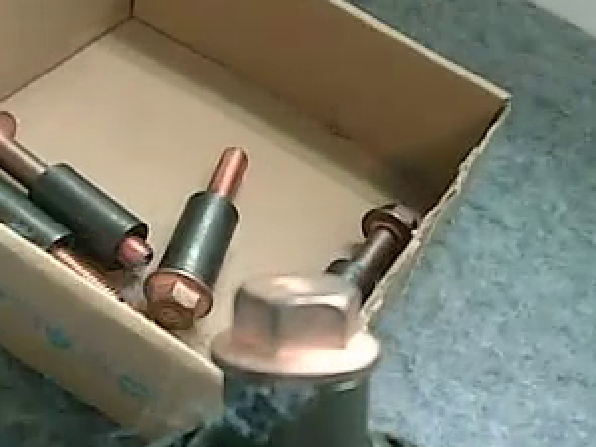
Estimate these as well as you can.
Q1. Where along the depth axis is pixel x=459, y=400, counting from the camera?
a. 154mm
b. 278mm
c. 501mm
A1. b.

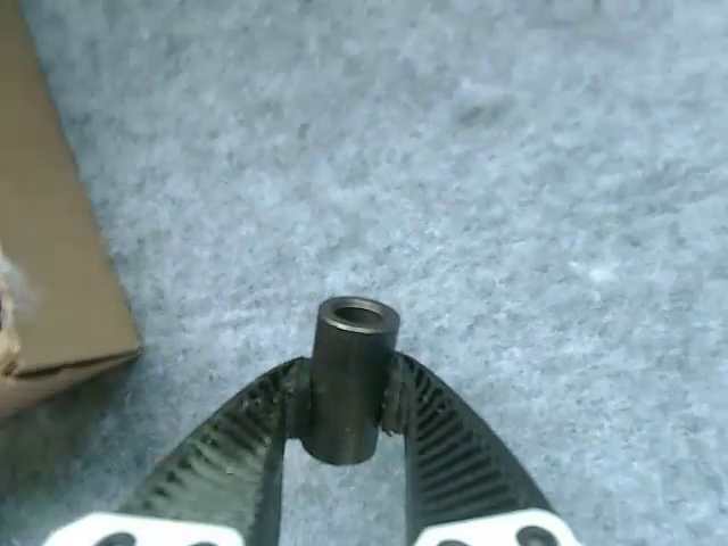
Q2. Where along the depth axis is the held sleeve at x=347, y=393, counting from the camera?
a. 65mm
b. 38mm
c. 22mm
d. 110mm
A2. d.

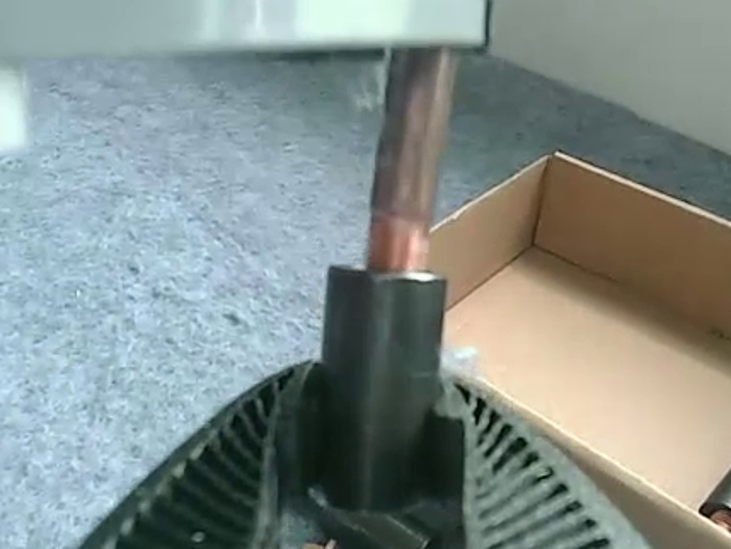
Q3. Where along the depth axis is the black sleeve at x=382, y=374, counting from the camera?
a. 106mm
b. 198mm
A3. a.

